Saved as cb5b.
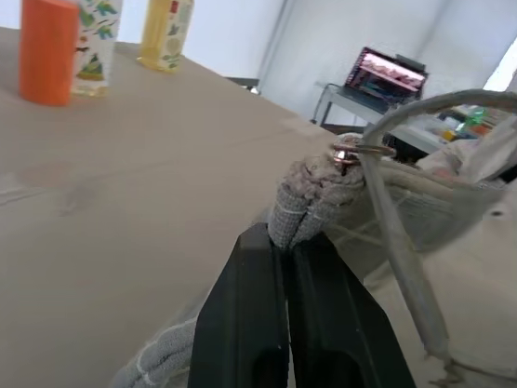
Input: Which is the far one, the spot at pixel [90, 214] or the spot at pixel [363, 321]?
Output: The spot at pixel [90, 214].
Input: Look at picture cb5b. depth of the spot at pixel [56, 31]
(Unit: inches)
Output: 13.7 inches.
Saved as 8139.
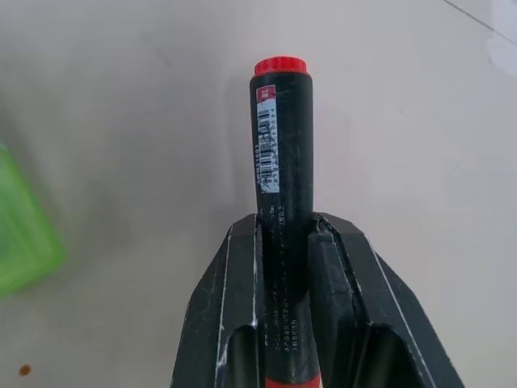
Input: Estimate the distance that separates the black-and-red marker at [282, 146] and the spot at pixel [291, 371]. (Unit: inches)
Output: 2.5 inches.
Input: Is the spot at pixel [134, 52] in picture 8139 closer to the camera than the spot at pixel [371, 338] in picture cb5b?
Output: No.
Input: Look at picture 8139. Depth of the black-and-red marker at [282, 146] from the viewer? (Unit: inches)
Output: 3.3 inches.
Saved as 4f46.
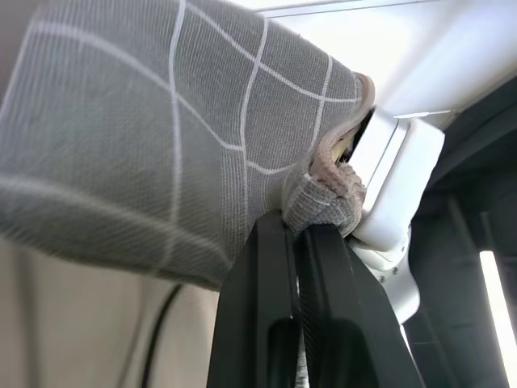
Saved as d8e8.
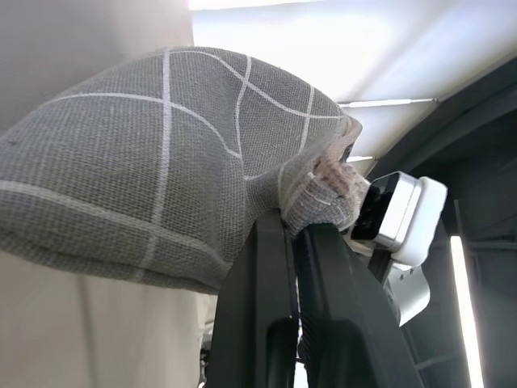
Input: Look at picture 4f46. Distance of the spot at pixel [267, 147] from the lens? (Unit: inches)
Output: 4.5 inches.
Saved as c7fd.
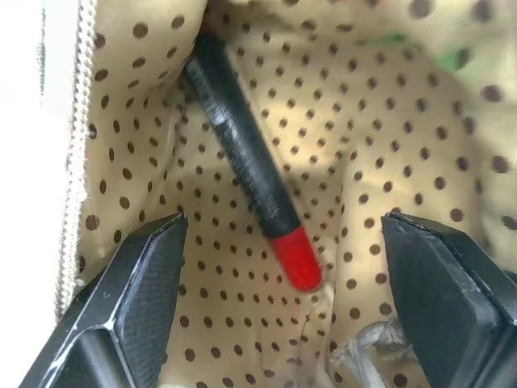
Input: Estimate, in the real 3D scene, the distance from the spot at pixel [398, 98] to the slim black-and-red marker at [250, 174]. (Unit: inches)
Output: 2.5 inches.
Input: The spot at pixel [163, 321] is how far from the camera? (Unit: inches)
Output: 3.2 inches.
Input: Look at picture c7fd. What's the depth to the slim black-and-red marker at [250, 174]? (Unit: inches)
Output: 5.4 inches.
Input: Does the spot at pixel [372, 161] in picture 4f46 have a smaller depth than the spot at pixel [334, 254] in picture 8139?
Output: No.
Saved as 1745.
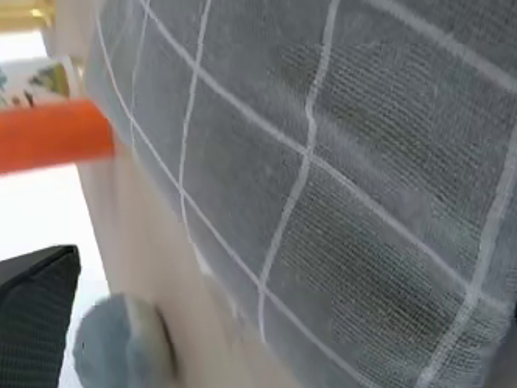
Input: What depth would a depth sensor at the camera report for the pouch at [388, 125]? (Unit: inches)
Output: 3.7 inches.
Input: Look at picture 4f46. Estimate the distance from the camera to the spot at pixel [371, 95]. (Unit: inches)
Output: 5.1 inches.
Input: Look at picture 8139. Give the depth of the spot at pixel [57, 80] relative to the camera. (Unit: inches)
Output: 4.1 inches.
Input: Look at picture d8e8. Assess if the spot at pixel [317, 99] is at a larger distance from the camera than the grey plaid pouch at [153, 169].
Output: Yes.
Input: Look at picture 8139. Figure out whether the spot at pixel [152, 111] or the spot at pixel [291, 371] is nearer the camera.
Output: The spot at pixel [291, 371].
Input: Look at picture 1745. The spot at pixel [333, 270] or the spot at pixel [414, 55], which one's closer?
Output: The spot at pixel [414, 55].
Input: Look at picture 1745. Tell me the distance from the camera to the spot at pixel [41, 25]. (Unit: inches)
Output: 27.7 inches.
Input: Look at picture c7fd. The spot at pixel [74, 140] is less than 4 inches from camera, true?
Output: Yes.
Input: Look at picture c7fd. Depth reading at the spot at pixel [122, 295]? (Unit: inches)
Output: 2.5 inches.
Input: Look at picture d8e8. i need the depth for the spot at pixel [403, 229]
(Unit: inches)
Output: 6.2 inches.
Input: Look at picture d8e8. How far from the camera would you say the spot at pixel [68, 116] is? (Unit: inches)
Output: 3.2 inches.
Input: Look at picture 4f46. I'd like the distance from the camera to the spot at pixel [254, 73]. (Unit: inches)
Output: 4.6 inches.
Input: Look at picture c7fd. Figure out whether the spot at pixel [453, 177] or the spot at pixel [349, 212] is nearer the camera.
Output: The spot at pixel [453, 177].
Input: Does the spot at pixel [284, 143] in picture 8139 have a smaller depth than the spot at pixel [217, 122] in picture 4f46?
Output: Yes.
